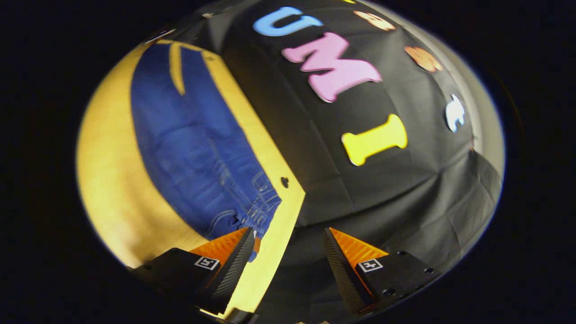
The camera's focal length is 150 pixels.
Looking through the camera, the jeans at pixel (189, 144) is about 227 millimetres away.
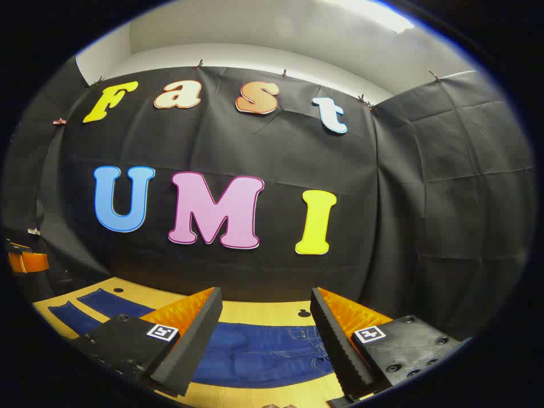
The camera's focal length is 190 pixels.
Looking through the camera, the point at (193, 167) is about 655 millimetres away.
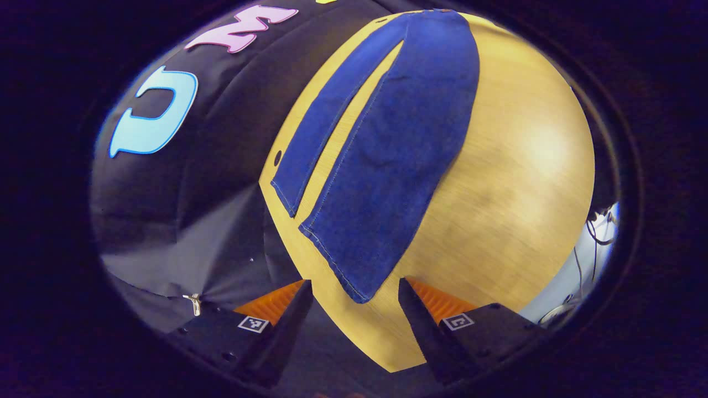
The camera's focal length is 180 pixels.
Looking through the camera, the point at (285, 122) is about 565 millimetres away.
